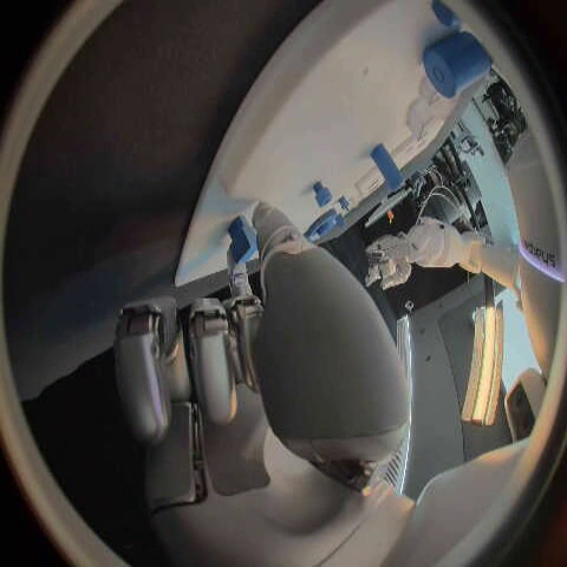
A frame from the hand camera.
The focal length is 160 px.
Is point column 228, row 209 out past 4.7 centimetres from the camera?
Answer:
Yep.
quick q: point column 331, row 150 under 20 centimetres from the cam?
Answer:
Yep.
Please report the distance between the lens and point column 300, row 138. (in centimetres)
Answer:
6.4
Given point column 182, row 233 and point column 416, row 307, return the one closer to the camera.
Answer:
point column 182, row 233
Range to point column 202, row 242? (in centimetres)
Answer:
11.7
